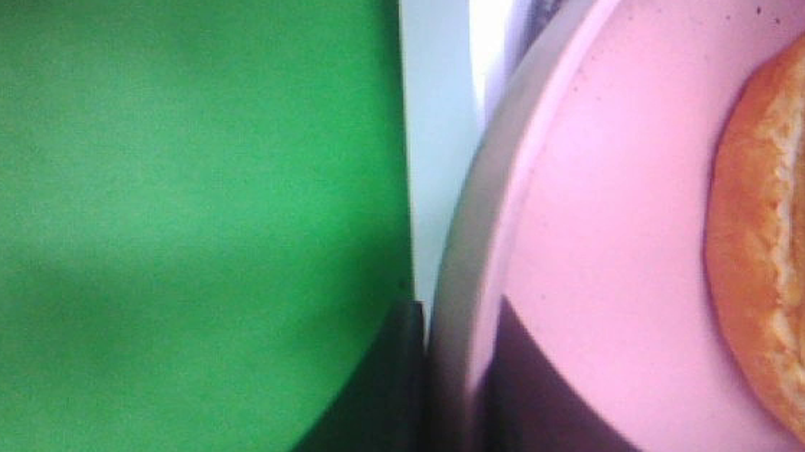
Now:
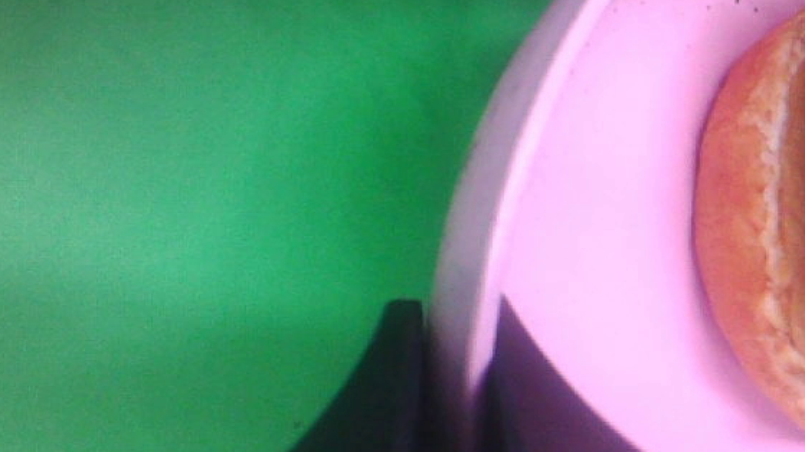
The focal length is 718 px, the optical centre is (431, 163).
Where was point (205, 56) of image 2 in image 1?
out of view
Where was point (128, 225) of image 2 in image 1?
out of view
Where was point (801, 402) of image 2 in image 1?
moved
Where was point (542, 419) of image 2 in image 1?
on the gripper
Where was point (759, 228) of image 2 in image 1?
moved
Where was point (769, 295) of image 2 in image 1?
moved
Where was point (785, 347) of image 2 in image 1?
moved
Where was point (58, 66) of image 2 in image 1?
out of view
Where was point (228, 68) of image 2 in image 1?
out of view
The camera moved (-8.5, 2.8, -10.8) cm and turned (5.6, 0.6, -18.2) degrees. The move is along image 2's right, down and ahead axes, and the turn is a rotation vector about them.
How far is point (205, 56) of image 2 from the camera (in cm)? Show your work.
Same point in image 1: out of view, so can't triangulate
Depth: about 20.2 cm
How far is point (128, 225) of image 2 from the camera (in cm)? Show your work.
Same point in image 1: out of view, so can't triangulate
Depth: about 19.4 cm
